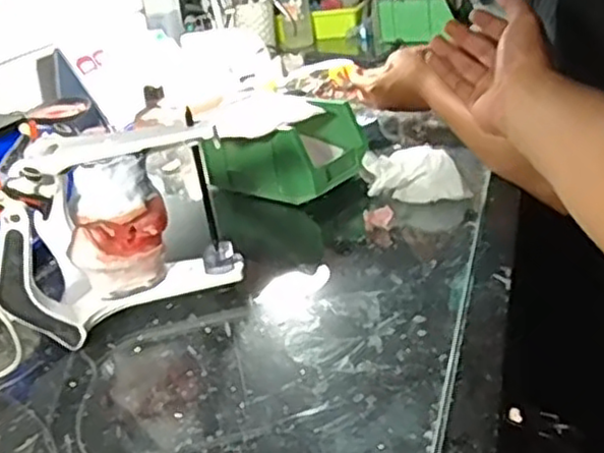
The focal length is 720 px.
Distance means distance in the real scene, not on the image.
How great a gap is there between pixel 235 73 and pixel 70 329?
829 mm

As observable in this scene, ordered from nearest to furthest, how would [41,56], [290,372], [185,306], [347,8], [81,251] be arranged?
[290,372] < [81,251] < [185,306] < [41,56] < [347,8]

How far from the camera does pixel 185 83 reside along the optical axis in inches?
43.10

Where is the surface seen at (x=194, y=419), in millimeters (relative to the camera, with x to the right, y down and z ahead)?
(-71, 127, 477)

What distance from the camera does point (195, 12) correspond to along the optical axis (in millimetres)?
1458

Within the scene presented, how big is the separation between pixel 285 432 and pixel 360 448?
0.051 meters

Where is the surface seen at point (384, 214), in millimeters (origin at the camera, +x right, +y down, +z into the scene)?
(80, -12, 695)

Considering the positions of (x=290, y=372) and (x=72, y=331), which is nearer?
(x=290, y=372)

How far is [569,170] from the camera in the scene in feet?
1.455

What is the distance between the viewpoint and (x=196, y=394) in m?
0.504

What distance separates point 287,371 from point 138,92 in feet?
2.100

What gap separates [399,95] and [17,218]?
54.6 cm

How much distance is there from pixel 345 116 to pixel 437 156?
0.394 feet

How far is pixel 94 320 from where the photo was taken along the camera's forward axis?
0.574 metres

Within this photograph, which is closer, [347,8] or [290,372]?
[290,372]

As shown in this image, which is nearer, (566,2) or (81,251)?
(81,251)

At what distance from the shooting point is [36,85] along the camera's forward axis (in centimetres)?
103.1

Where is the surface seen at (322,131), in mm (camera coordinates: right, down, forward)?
(24, -108, 820)

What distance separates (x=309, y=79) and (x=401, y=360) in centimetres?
84.7

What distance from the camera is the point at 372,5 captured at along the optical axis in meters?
1.561

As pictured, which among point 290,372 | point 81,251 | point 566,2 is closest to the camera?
point 290,372

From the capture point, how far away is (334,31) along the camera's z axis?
1588 millimetres

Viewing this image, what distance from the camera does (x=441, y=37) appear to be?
683 mm
